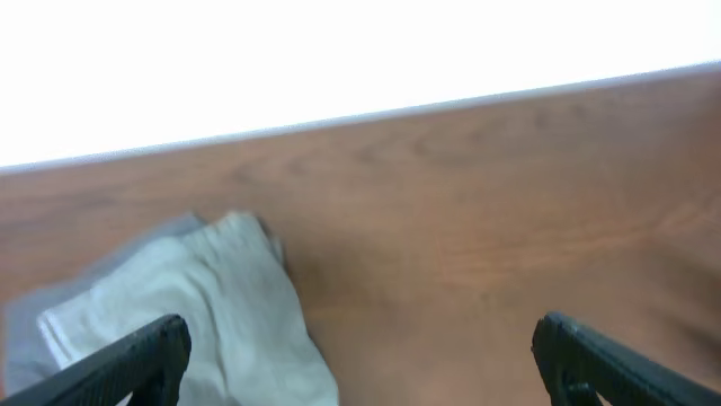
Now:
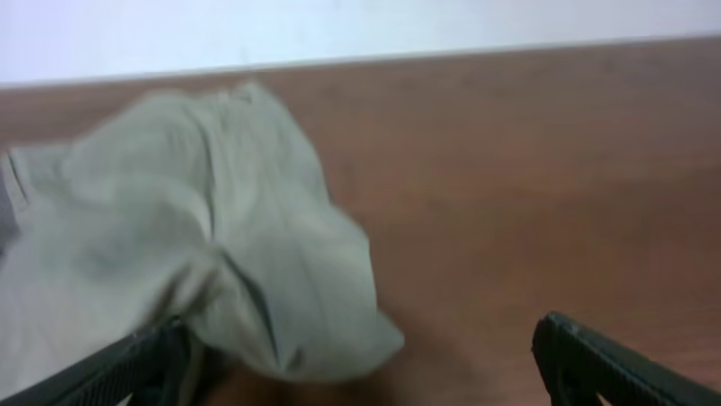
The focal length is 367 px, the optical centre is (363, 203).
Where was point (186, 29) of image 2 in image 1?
[154, 111]
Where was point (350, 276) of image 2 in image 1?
out of view
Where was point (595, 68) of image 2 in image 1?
[527, 126]
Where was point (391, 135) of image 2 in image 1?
[351, 226]
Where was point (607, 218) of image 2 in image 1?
[511, 310]
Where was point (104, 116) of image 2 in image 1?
[91, 210]
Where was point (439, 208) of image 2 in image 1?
[389, 308]
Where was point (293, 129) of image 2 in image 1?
[273, 268]
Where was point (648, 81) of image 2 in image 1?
[567, 144]
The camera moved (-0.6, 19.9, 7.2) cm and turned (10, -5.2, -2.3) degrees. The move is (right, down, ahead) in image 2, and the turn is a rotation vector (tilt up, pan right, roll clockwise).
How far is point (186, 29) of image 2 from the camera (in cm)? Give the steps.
In image 1: (154, 111)
Lens distortion: small
Without the rotation = (154, 111) rotated by (-10, 5.2, 2.3) degrees = (204, 172)
Shift in y = 172 - 29 = 143 px
Pixels from centre = 172 - 203 = -31 px
Depth = (focal length * move down - pixels from centre * move ahead) / shift = (367 * 19.9 - (-31) * 7.2) / 143 = (7303.3 - (-223.2)) / 143 = 7526.5 / 143 = 52.6 cm
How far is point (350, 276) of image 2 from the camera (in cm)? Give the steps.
In image 1: out of view, so can't triangulate
Estimated depth ≈ 20.6 cm
